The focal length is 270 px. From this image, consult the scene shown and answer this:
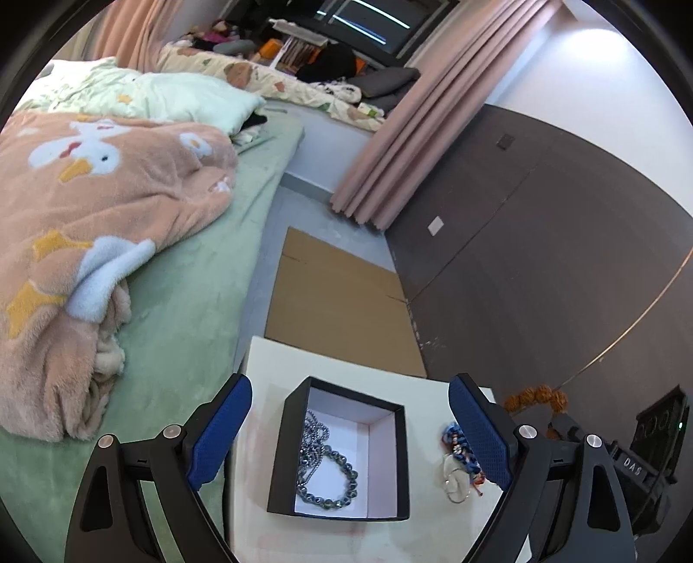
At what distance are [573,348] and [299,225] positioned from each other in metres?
1.30

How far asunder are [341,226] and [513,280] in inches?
40.75

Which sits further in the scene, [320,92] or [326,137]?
[326,137]

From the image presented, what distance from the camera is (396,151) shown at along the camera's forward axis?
1291 millimetres

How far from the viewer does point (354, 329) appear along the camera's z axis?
3.407ft

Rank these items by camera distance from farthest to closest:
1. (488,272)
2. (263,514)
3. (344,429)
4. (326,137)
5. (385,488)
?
1. (326,137)
2. (488,272)
3. (344,429)
4. (385,488)
5. (263,514)

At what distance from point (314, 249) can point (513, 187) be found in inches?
37.85

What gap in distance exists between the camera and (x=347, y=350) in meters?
0.95

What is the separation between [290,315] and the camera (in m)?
0.92

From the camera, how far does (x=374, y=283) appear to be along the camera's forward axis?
1.33m

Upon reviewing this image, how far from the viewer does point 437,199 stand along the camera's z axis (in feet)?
4.51

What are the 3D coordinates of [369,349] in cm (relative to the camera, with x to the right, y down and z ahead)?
(8.0, 18.4, 100.7)

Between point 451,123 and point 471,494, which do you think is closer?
point 471,494

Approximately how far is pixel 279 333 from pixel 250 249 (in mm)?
502

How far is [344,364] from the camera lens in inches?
12.41

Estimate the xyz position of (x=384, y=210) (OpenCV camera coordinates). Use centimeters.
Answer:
(22.4, -57.0, 160.0)

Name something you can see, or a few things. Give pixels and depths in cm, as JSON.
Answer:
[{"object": "open box", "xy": [342, 451], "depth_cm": 23.7}, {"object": "white table", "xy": [277, 368], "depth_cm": 26.4}]

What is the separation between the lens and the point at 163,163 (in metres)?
0.28
